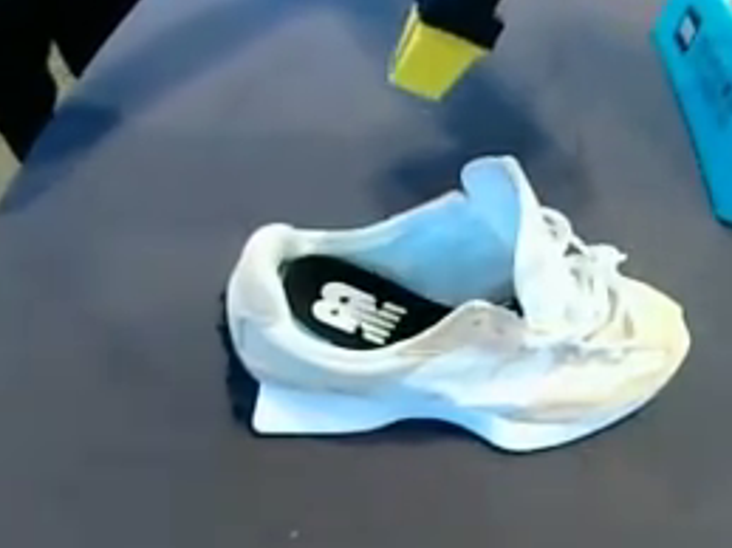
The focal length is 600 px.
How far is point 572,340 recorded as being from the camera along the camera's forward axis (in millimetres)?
300

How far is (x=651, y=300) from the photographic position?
339 millimetres

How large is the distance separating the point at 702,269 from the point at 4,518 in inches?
22.06

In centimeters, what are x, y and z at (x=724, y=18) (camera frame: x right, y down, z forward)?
(35.5, -29.9, 50.4)

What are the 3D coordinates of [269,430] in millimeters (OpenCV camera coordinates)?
(-58, 92, 344)

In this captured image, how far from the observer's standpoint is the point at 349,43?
60.7 centimetres

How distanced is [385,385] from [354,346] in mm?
26

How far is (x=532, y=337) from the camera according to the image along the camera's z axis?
0.951ft

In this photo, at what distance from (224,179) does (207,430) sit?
0.216m

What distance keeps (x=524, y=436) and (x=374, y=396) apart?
0.098 metres

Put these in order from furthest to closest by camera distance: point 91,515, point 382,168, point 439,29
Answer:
point 382,168, point 91,515, point 439,29

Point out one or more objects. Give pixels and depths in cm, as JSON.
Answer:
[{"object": "raised tongue", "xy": [507, 210], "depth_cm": 28.9}]

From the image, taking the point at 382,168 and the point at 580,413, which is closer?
the point at 580,413

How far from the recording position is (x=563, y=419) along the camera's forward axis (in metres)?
0.332

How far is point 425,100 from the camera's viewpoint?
0.550 meters

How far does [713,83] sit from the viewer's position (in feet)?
1.726

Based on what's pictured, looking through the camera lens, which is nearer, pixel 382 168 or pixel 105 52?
pixel 382 168

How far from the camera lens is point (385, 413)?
0.339 metres
